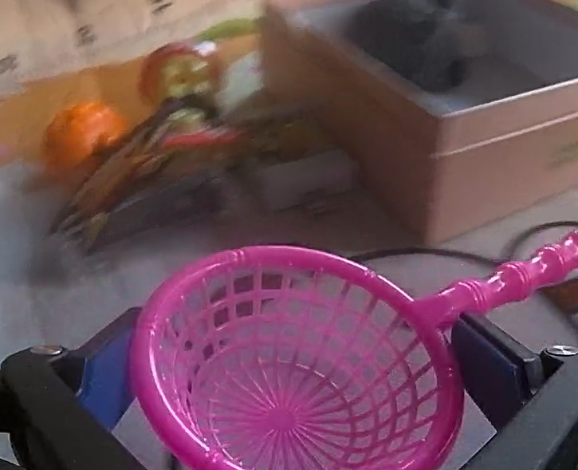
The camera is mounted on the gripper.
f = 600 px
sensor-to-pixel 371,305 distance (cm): 15.0
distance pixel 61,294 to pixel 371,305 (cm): 16.6
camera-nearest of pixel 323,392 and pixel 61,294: pixel 323,392
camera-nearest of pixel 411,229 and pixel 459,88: pixel 411,229
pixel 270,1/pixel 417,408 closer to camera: pixel 417,408
